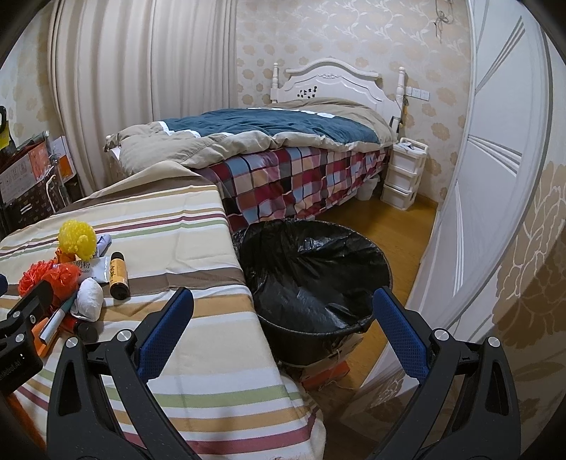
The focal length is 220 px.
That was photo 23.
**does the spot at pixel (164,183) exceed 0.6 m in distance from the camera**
nope

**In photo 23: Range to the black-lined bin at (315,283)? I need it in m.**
0.444 m

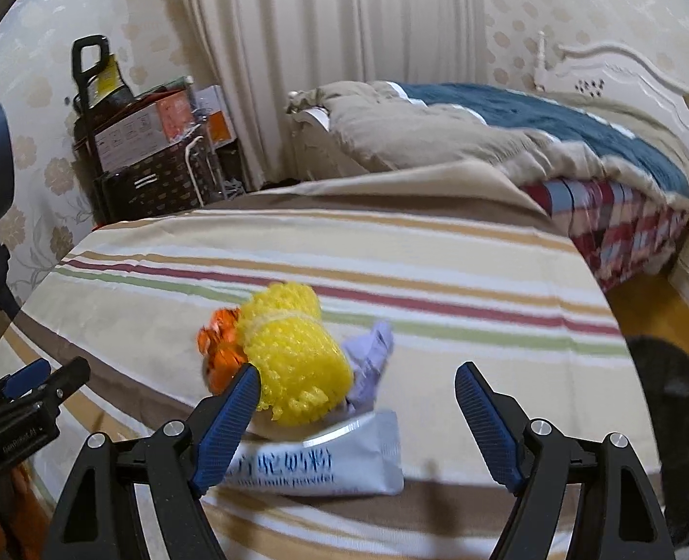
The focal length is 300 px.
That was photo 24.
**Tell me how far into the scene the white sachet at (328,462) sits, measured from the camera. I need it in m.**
0.115 m

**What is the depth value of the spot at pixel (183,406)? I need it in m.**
0.164 m

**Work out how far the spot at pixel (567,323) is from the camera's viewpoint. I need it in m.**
0.177 m

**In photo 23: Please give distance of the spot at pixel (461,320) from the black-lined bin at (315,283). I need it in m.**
0.300 m

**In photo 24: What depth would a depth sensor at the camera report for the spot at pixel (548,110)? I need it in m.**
0.901 m

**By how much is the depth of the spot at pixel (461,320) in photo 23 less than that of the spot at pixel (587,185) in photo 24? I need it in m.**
0.235 m

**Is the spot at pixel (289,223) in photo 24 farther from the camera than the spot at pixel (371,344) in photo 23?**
nope

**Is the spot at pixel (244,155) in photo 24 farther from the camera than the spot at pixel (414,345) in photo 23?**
yep

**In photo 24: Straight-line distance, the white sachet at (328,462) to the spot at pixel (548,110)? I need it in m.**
1.424 m

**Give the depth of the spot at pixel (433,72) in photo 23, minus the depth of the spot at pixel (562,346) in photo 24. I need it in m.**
1.038 m

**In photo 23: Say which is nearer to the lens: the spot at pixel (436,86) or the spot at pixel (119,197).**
the spot at pixel (119,197)

